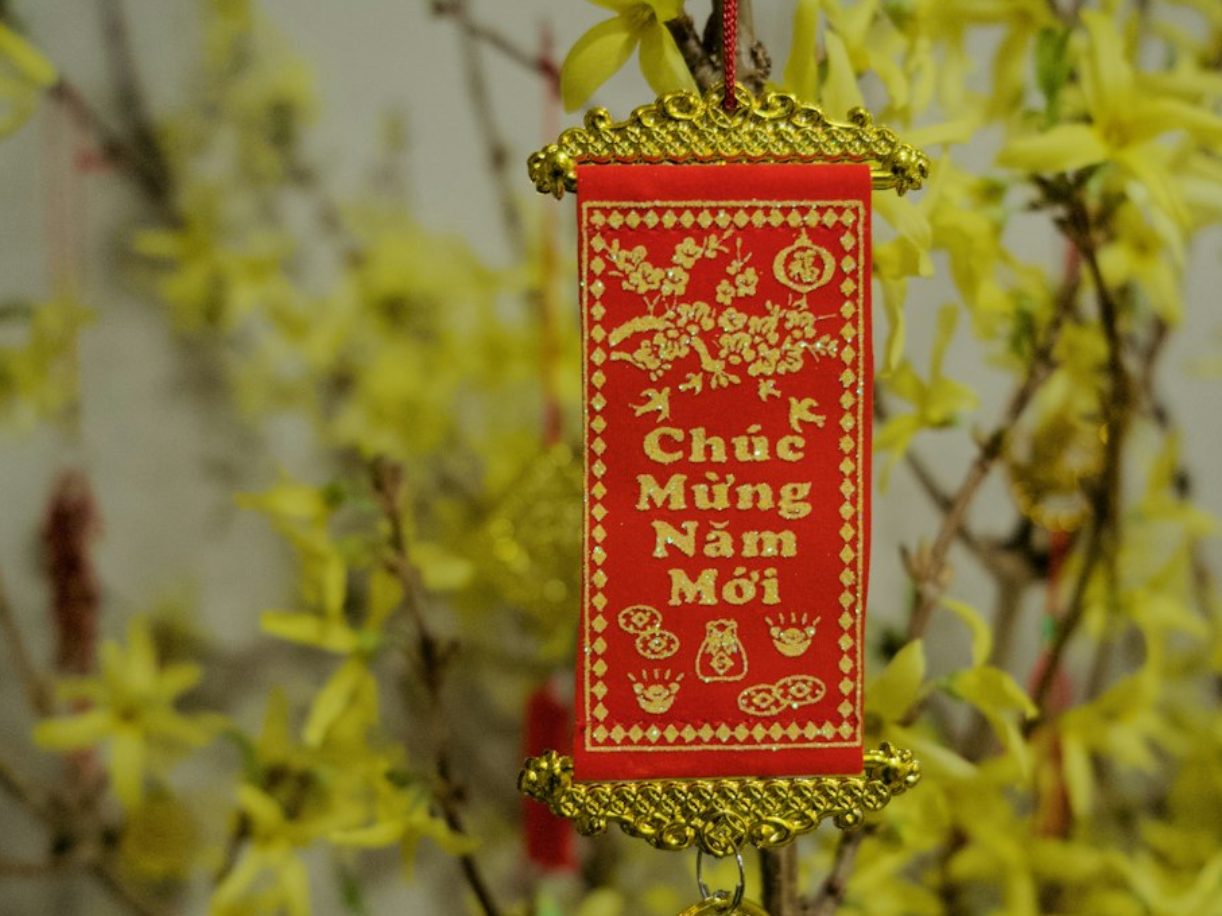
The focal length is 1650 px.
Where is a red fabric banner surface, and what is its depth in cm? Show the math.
Position in the image: (726, 468)
Edge pixels: (720, 771), (726, 170)
Apparent span = √((726 - 720)² + (771 - 170)²) = 601 px
True span ≈ 7.7 cm
Distance from the camera = focal length · true span / apparent span = 1650 · 7.7 / 601 = 21.1 cm
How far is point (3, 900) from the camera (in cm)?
37.4
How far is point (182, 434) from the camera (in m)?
0.37
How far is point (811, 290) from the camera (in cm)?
20.8
